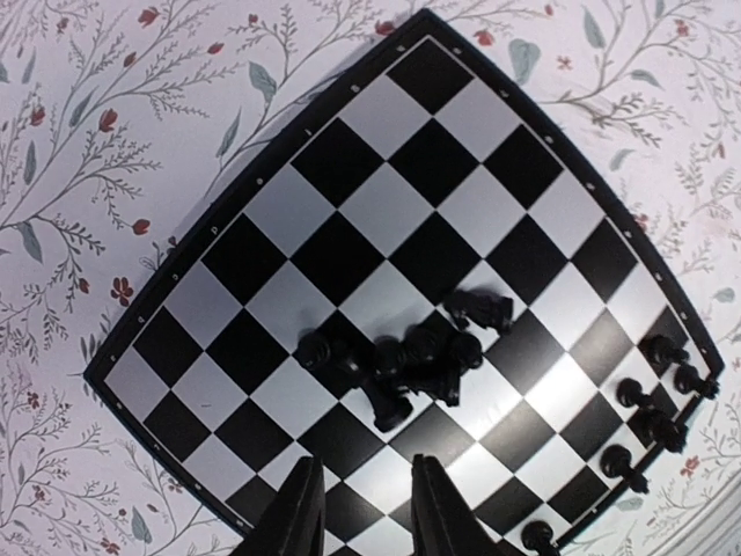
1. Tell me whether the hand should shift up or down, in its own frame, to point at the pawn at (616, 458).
Move the gripper down.
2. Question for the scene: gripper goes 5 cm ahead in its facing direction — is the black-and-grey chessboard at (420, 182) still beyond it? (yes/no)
yes
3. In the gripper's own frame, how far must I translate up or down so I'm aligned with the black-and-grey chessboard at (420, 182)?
Go 4.9 cm up.
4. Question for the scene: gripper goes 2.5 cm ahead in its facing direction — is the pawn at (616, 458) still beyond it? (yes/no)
yes
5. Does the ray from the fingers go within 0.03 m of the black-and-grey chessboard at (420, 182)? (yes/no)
no
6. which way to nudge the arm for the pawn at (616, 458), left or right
It's right for the pawn at (616, 458).
